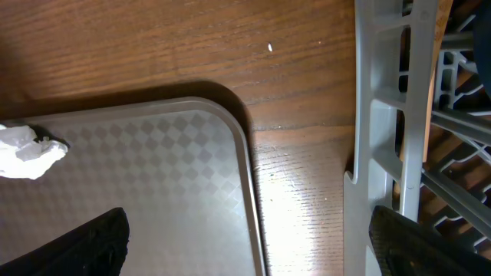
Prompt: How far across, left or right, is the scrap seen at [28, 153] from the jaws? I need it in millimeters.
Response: Left by 221 millimeters.

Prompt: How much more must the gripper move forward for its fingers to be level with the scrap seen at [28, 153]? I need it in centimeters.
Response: 14.9 centimeters.

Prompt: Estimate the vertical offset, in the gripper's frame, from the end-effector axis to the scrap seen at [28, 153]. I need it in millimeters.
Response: Down by 49 millimeters.

